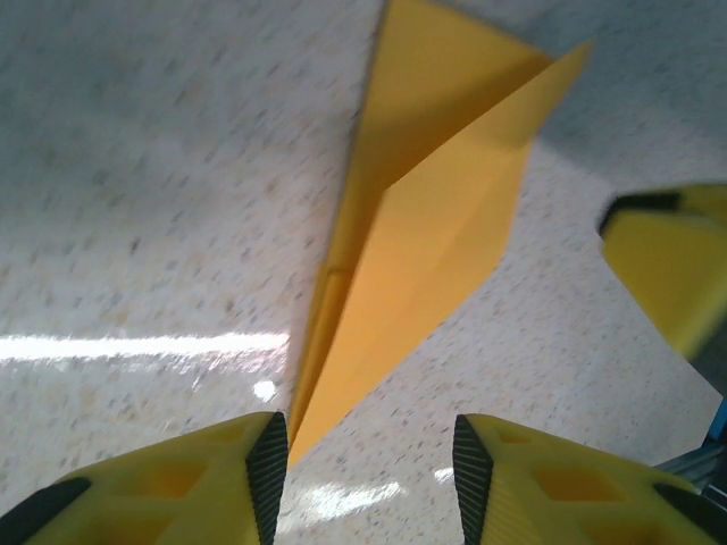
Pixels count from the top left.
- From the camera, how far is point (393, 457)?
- 23 cm
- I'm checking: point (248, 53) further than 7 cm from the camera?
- Yes
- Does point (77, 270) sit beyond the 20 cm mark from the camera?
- No
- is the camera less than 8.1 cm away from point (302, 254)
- No
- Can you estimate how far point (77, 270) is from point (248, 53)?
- 8 cm
